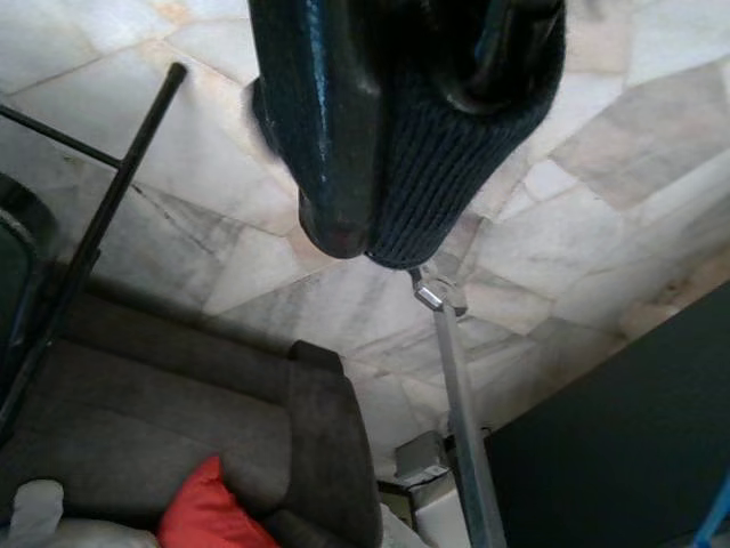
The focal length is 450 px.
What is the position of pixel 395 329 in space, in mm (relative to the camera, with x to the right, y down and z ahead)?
(75, 111, 1114)

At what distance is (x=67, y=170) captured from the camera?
76.0cm

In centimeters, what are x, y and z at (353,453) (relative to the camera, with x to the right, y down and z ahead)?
(-2.3, 35.1, 94.0)

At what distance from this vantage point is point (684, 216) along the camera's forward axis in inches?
37.45

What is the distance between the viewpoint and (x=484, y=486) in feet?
1.337

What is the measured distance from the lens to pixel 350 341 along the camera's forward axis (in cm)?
112.8

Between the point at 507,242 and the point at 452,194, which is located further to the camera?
the point at 507,242

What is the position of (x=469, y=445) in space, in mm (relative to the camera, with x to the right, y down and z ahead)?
(100, 155, 434)

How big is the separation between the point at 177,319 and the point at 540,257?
0.812 metres

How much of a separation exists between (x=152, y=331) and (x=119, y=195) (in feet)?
1.119

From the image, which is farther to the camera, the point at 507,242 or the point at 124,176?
the point at 507,242

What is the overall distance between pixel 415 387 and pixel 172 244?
0.758 metres

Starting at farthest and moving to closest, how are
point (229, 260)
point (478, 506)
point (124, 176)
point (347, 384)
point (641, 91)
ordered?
point (347, 384)
point (229, 260)
point (641, 91)
point (124, 176)
point (478, 506)

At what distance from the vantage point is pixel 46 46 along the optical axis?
2.099ft

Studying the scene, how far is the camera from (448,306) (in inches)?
23.29

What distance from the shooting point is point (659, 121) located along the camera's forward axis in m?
0.806

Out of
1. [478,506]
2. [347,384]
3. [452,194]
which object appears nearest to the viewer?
[452,194]

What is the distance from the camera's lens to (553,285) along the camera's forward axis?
3.481 ft

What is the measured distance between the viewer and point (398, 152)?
0.209 ft

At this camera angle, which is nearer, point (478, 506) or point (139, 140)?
point (478, 506)

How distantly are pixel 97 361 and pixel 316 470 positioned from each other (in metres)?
0.435

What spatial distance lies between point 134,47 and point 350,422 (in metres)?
0.790

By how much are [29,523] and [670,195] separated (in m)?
1.228
